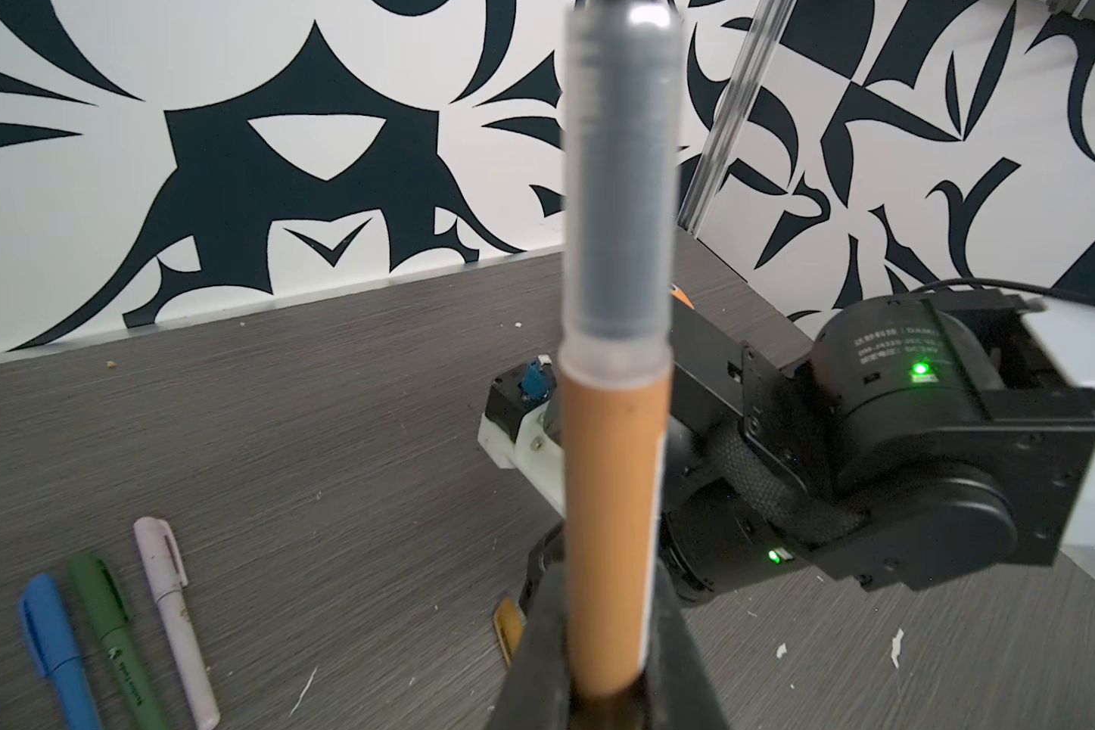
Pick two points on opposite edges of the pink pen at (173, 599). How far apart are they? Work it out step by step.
Actual span ≈ 13.5 cm
Opposite edges: (149, 517), (213, 729)
Span in pixels = √((213 - 149)² + (729 - 517)²) = 221 px
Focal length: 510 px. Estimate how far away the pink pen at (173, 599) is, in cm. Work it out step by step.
Distance from the camera = focal length × actual span / span in pixels = 510 × 13.5 / 221 = 31.2 cm
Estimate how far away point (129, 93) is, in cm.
38.9
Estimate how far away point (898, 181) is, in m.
0.675
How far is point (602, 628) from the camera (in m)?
0.064
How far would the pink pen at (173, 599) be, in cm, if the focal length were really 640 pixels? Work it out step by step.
Distance from the camera = focal length × actual span / span in pixels = 640 × 13.5 / 221 = 39.1 cm
